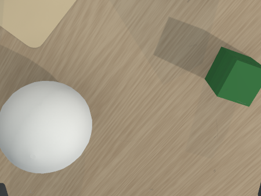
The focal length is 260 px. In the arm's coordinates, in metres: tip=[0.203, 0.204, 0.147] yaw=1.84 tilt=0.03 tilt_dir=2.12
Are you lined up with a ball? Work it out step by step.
Ball: at (44, 127)
Going straight down, the gripper lands at: (127, 75)
Offset right in the image ~ -0.053 m
Offset up in the image ~ -0.007 m
Image right, in the arm's axes = (cos(yaw), sin(yaw)) = (cos(1.84), sin(1.84)) = (-0.266, 0.964)
Image up, in the arm's axes = (-sin(yaw), cos(yaw)) = (-0.964, -0.266)
Move = offset right * image right + offset up * image up = -0.053 * (-0.266, 0.964) + (-0.007) * (-0.964, -0.266) = (0.021, -0.049) m
Target = tip + move = (0.203, 0.204) + (0.021, -0.049) = (0.224, 0.155) m
Distance to move = sqrt(0.021**2 + (-0.049)**2) = 0.053 m
Lined up (within 0.02 m)? 0.053 >= 0.02, so no
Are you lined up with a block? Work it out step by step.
Block: at (236, 77)
Going straight down, the gripper lands at: (127, 75)
Offset right in the image ~ 0.077 m
Offset up in the image ~ 0.010 m
Image right, in the arm's axes = (cos(yaw), sin(yaw)) = (cos(1.84), sin(1.84)) = (-0.266, 0.964)
Image up, in the arm's axes = (-sin(yaw), cos(yaw)) = (-0.964, -0.266)
Move = offset right * image right + offset up * image up = 0.077 * (-0.266, 0.964) + 0.010 * (-0.964, -0.266) = (-0.030, 0.072) m
Target = tip + move = (0.203, 0.204) + (-0.030, 0.072) = (0.173, 0.276) m
Distance to move = sqrt((-0.030)**2 + 0.072**2) = 0.078 m
Lined up (within 0.02 m)? 0.078 >= 0.02, so no
